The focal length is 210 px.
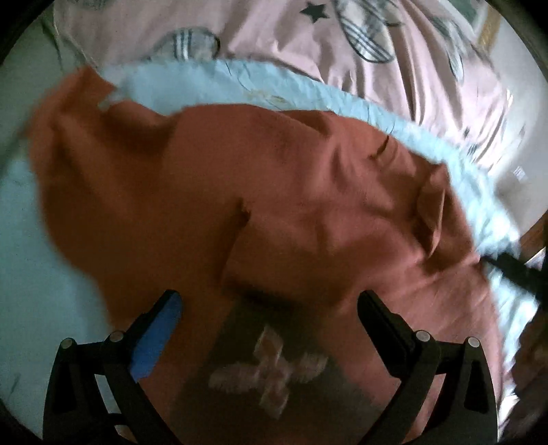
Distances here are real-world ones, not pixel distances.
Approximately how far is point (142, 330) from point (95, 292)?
77 mm

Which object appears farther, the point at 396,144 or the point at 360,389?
the point at 396,144

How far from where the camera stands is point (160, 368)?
9.1cm

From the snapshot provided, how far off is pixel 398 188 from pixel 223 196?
244 millimetres

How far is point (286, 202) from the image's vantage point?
0.583 feet

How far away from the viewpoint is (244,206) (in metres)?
0.161

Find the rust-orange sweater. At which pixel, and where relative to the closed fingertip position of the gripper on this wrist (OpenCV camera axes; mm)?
(212, 192), offset (-43, -63, 25)

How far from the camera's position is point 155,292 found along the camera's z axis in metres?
0.114

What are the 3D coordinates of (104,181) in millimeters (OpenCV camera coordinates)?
(-132, -38, 130)

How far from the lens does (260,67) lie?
0.925 ft

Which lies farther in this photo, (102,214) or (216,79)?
(216,79)

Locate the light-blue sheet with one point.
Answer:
[247,82]

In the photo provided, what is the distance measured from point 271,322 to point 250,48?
389mm

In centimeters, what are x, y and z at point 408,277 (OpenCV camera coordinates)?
(14.1, 4.9, 17.7)

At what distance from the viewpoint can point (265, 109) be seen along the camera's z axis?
0.191m

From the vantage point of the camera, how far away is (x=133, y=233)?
12.6 cm

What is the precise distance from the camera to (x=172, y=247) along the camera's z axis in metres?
0.132

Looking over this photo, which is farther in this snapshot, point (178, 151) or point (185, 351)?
point (178, 151)

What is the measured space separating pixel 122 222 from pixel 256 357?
0.129 m
